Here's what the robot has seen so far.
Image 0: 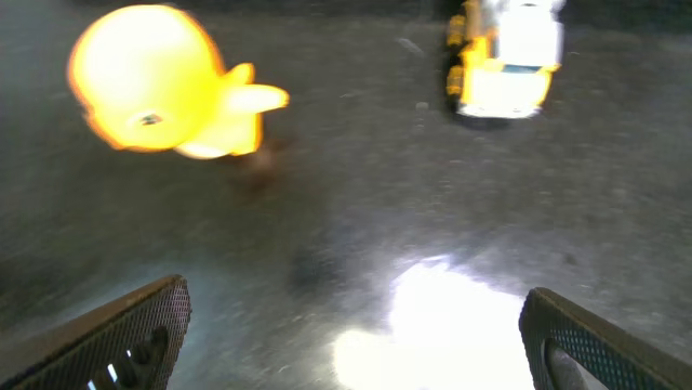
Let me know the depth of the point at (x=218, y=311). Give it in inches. 10.6
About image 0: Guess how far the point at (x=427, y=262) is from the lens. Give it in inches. 10.8
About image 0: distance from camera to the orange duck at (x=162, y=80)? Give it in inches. 6.2
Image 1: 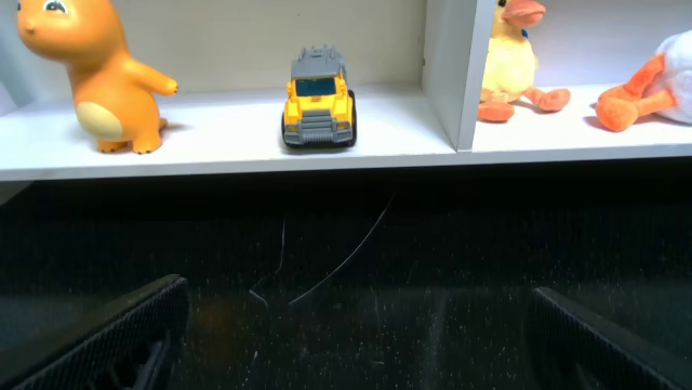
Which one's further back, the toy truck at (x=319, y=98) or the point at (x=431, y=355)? toy truck at (x=319, y=98)
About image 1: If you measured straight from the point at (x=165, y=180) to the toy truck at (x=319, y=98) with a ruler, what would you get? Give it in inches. 11.4
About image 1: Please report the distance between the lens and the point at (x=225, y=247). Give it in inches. 13.8
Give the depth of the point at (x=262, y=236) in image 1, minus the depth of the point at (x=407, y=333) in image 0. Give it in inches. 3.7
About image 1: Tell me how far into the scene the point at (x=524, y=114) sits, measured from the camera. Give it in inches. 13.2
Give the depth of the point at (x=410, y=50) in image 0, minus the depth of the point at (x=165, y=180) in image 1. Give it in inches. -6.7
